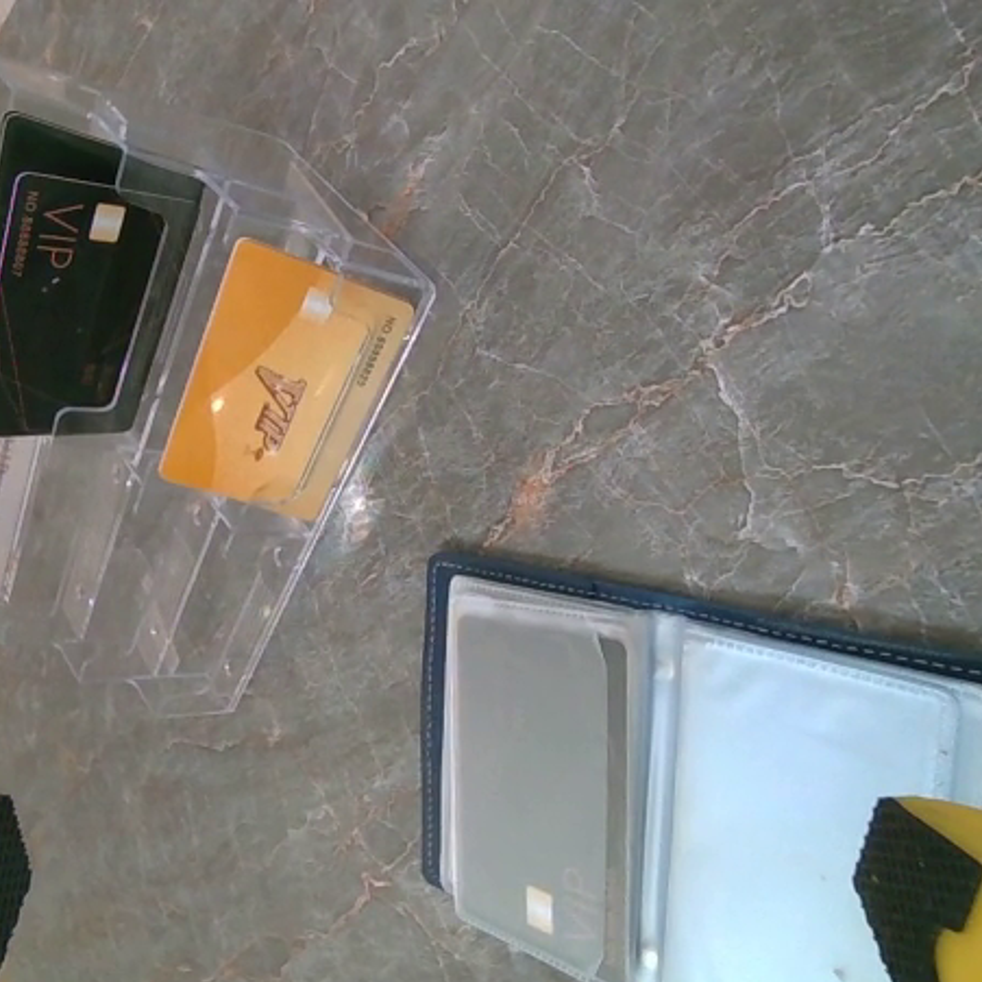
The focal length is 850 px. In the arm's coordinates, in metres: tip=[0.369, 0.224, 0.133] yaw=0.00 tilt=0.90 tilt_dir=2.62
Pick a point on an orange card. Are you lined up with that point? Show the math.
Orange card: pixel (288, 393)
Going straight down, the gripper lands at: (842, 677)
Error right in the picture: about -0.159 m
Error up in the picture: about 0.064 m
Picture right, in the arm's axes = (cos(yaw), sin(yaw)) = (cos(0.00), sin(0.00)) = (1.000, 0.000)
Picture up, in the arm's axes = (-sin(yaw), cos(yaw)) = (0.000, 1.000)
Move = error right * picture right + error up * picture up = -0.159 * (1.000, 0.000) + 0.064 * (0.000, 1.000) = (-0.159, 0.064) m
New position = tip + move = (0.369, 0.224) + (-0.159, 0.064) = (0.210, 0.288) m
Length of the move = sqrt((-0.159)^2 + 0.064^2) = 0.171 m
Lined up (within 0.02 m)? 0.171 >= 0.02, so no
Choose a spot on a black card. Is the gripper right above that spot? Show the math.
Black card: pixel (81, 273)
Going straight down, the gripper lands at: (842, 677)
Error right in the picture: about -0.183 m
Error up in the picture: about 0.097 m
Picture right, in the arm's axes = (cos(yaw), sin(yaw)) = (cos(0.00), sin(0.00)) = (1.000, 0.000)
Picture up, in the arm's axes = (-sin(yaw), cos(yaw)) = (0.000, 1.000)
Move = error right * picture right + error up * picture up = -0.183 * (1.000, 0.000) + 0.097 * (0.000, 1.000) = (-0.183, 0.097) m
New position = tip + move = (0.369, 0.224) + (-0.183, 0.097) = (0.186, 0.321) m
Length of the move = sqrt((-0.183)^2 + 0.097^2) = 0.207 m
Lined up (within 0.02 m)? 0.207 >= 0.02, so no
